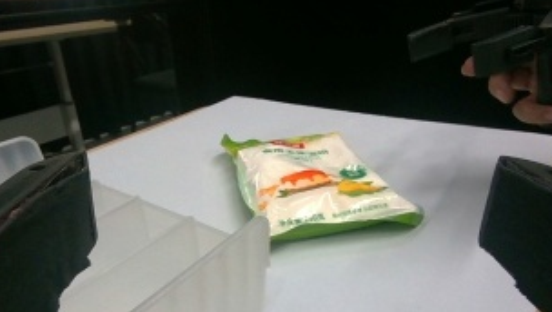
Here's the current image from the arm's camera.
Please tell me the depth of the bag at [320, 184] as seen from the camera.
0.346 meters

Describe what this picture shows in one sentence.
A green and white packet lies on a white table beside a translucent divided plastic container, with dark gripper jaws at the sides and a hand near another black device at the upper right.

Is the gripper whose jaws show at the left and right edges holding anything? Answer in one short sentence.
No, there is nothing between its jaws.

Any idea how far the tray at [166, 291] is from the bag at [320, 184]?
0.220 meters

What distance is the tray at [166, 291] from the camera at?
0.142 meters

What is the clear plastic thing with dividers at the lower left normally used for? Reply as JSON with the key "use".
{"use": "storing and sorting items in separate compartments"}

